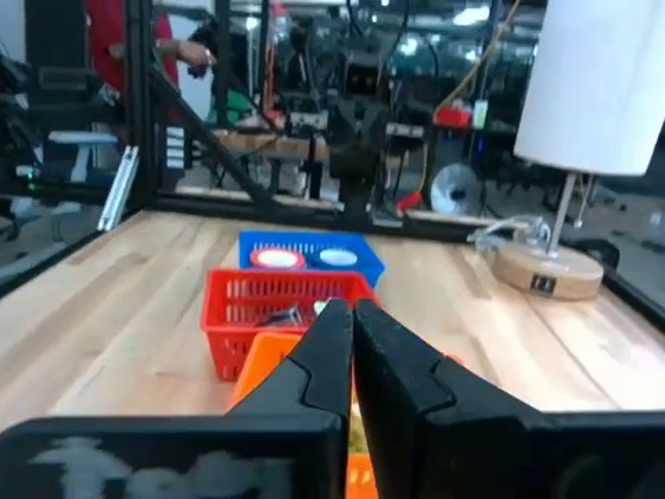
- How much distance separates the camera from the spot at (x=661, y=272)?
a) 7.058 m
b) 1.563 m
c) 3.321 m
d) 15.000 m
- c) 3.321 m
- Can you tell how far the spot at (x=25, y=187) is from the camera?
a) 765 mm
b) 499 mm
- a) 765 mm
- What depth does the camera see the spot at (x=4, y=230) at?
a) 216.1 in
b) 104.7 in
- b) 104.7 in
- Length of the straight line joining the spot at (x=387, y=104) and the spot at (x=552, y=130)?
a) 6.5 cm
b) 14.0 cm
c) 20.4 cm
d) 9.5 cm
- c) 20.4 cm
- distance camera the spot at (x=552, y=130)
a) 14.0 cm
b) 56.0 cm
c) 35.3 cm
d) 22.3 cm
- b) 56.0 cm
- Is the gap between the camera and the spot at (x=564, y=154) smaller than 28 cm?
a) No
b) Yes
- a) No
